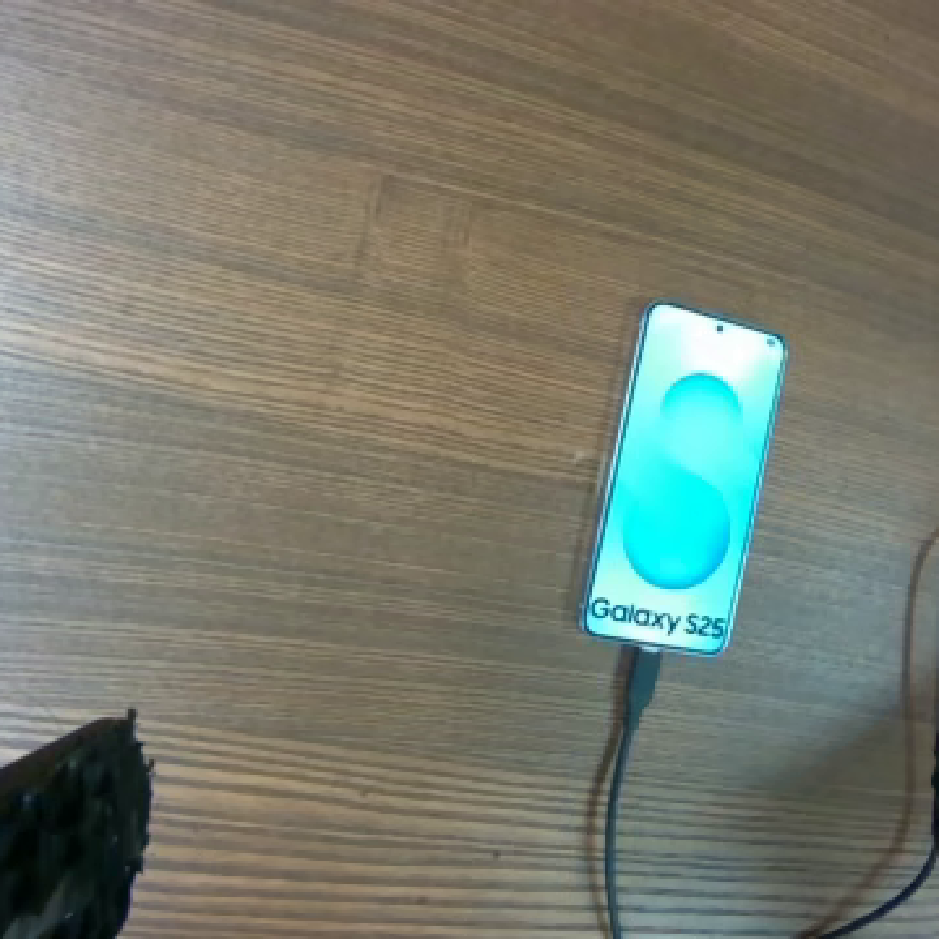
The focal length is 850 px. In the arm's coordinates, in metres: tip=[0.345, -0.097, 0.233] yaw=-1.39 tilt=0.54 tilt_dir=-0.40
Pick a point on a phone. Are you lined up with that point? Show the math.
Phone: at (702, 392)
Where the gripper would land: (357, 549)
Gap right in the picture ~ 0.146 m
Gap up in the picture ~ 0.066 m
Picture right, in the arm's axes = (cos(yaw), sin(yaw)) = (cos(-1.39), sin(-1.39)) = (0.180, -0.984)
Picture up, in the arm's axes = (-sin(yaw), cos(yaw)) = (0.984, 0.180)
Move = gap right * picture right + gap up * picture up = 0.146 * (0.180, -0.984) + 0.066 * (0.984, 0.180) = (0.091, -0.132) m
New position = tip + move = (0.345, -0.097) + (0.091, -0.132) = (0.436, -0.229) m
Distance to move = sqrt(0.091**2 + (-0.132)**2) = 0.160 m
Lined up (within 0.02 m)? 0.160 >= 0.02, so no
